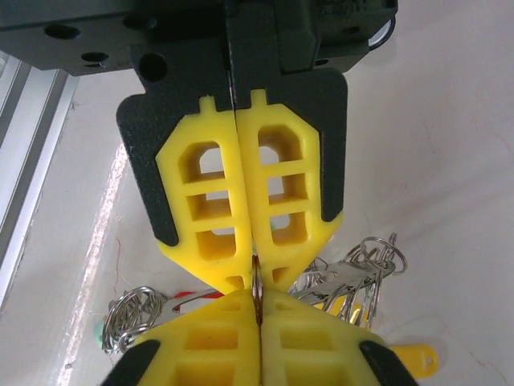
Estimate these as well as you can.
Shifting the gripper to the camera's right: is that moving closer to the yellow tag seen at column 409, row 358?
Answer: yes
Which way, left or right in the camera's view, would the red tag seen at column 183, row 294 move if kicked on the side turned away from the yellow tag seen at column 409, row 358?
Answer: right
